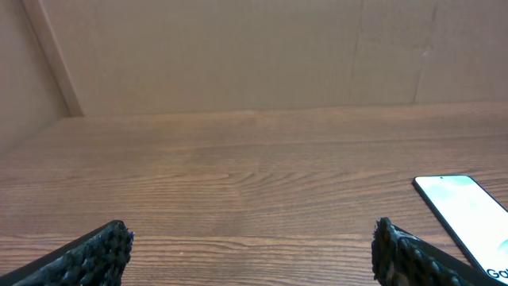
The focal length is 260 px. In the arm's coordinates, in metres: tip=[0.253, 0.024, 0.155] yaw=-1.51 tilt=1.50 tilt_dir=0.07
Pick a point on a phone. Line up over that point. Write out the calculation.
Phone: at (465, 210)
Going straight down, the gripper lands: below the picture
Gap right in the picture ≈ 0.241 m
Gap up in the picture ≈ 0.157 m
Picture right, in the arm's axes = (cos(yaw), sin(yaw)) = (cos(-1.51), sin(-1.51)) = (0.061, -0.998)
Picture up, in the arm's axes = (-sin(yaw), cos(yaw)) = (0.998, 0.061)
Move = gap right * picture right + gap up * picture up = 0.241 * (0.061, -0.998) + 0.157 * (0.998, 0.061) = (0.171, -0.231) m
Goal = tip + move = (0.253, 0.024) + (0.171, -0.231) = (0.424, -0.207) m
Distance to move = sqrt(0.171^2 + (-0.231)^2) = 0.287 m
Lined up before the move (within 0.02 m)? 0.287 >= 0.02, so no
